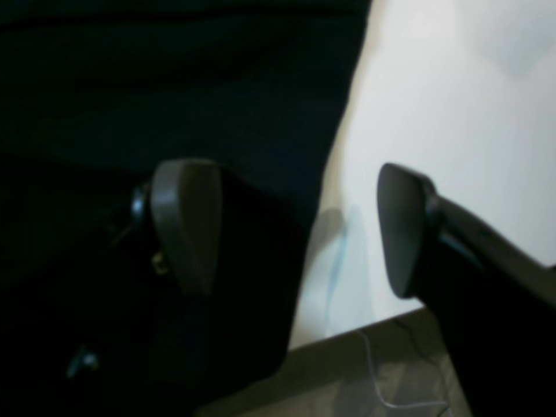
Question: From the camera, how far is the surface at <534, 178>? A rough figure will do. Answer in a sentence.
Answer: The distance between the lens and the surface at <534, 178> is 134 mm.

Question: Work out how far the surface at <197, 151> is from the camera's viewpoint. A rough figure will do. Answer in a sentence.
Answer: The surface at <197, 151> is at a depth of 114 mm.

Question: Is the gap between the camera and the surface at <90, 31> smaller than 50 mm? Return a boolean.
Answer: false

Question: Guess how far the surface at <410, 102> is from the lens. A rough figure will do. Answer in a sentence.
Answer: The surface at <410, 102> has a depth from the camera of 124 mm.

